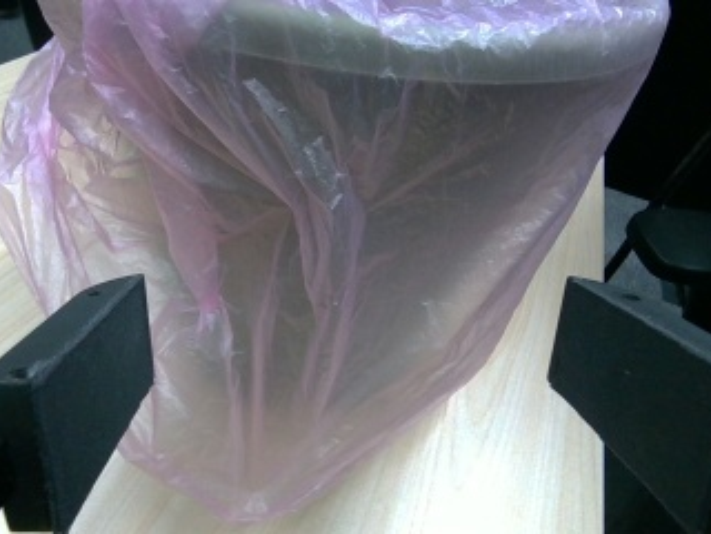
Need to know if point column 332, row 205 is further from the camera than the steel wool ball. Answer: No steel wool ball in view, so I can't say.
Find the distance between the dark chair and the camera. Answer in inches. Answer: 17.4 inches
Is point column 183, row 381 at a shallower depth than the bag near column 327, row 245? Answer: No
